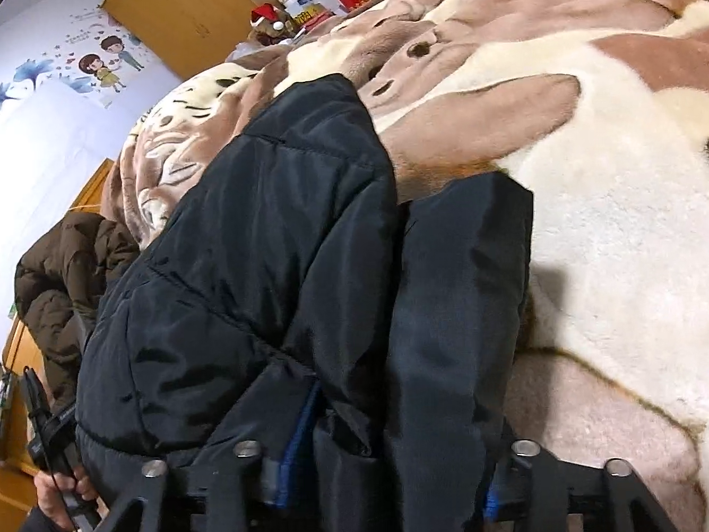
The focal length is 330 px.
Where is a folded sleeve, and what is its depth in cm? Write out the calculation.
Location: (457, 288)
Edge pixels: (386, 387), (503, 403)
Size in pixels = sqrt((503 - 386)^2 + (403 - 387)^2) = 118 px
Actual size ≈ 3.5 cm
Distance from the camera = focal length * actual size / size in pixels = 330 * 3.5 / 118 = 9.8 cm
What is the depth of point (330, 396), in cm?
10.2
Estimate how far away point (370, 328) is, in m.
0.101
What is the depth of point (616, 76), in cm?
14.4
